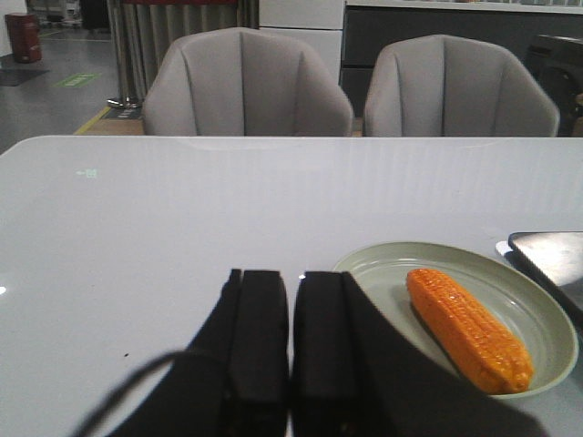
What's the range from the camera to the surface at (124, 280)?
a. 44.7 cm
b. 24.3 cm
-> a. 44.7 cm
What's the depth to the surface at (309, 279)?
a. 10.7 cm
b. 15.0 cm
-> a. 10.7 cm
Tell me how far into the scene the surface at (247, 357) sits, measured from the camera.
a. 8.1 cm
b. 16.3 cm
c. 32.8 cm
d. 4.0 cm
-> a. 8.1 cm
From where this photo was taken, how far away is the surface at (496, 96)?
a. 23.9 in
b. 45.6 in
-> b. 45.6 in
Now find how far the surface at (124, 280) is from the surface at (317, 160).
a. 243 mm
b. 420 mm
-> b. 420 mm
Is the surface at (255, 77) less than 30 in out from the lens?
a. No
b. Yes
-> a. No
